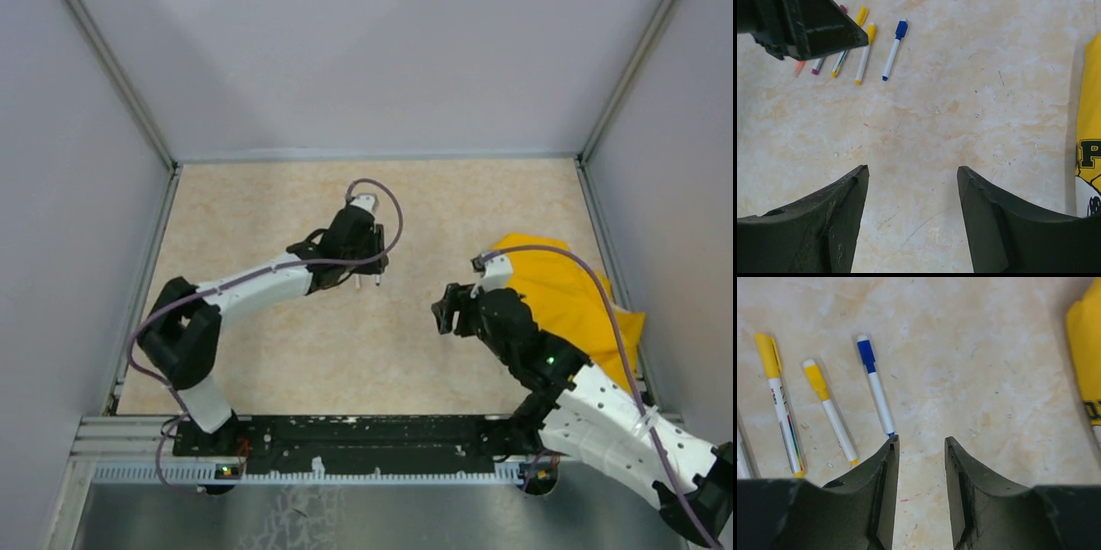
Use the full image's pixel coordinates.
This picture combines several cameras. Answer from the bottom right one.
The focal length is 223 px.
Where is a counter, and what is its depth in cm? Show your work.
Location: (1010, 362)
Opposite edges: (741, 413), (1084, 413)
Size in the image = 1084 − 741 = 343 px
Physical size ≈ 42.7 cm
Distance = focal length × physical size ÷ size in the image = 223 × 42.7 ÷ 343 = 27.8 cm
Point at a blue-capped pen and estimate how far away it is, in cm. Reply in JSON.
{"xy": [877, 396], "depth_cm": 24.0}
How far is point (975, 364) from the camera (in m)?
0.274
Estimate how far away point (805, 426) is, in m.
0.224
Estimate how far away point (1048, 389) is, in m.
0.306
